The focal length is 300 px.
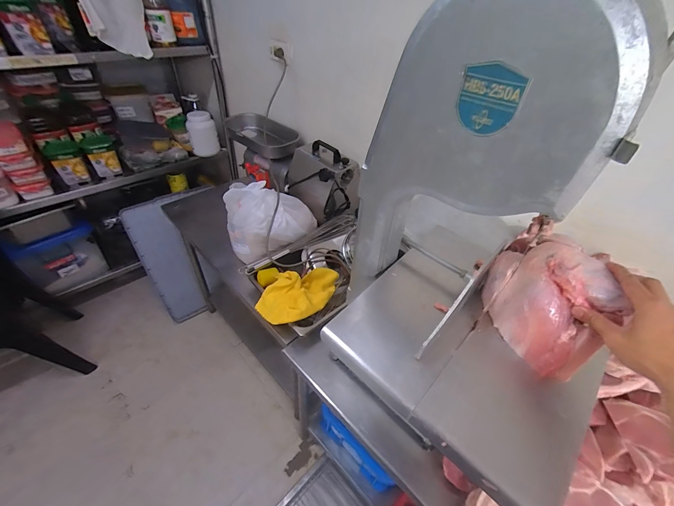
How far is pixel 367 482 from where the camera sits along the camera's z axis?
1.217 meters

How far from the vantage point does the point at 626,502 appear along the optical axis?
1.934ft

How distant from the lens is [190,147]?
6.419 ft

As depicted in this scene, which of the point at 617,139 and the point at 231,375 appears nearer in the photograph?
the point at 617,139

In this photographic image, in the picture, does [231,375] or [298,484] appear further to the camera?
[231,375]

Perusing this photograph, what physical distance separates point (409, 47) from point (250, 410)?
1.760m

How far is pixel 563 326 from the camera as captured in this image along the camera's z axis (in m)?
0.447

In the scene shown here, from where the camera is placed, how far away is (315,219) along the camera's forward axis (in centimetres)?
121.0

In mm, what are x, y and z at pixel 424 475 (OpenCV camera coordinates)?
(201, 512, 690)

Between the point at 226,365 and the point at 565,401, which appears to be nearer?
the point at 565,401

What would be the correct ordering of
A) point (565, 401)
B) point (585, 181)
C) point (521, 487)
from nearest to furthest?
point (585, 181)
point (521, 487)
point (565, 401)

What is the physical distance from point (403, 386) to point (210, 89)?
7.123 ft

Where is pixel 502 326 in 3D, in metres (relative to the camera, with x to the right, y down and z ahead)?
(0.286, 0.127, 0.517)

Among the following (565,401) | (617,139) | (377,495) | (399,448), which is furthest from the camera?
(377,495)

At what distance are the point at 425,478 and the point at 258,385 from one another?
48.26 inches

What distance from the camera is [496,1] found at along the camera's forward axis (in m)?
0.269

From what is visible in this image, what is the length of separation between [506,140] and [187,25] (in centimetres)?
186.9

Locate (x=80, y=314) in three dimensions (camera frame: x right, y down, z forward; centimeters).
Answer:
(-173.0, 41.5, 201.7)

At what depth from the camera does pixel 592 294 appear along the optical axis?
423 mm

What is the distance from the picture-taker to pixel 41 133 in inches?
57.52

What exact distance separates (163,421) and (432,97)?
74.99 inches

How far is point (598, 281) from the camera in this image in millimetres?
424

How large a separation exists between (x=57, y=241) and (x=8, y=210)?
0.289 metres
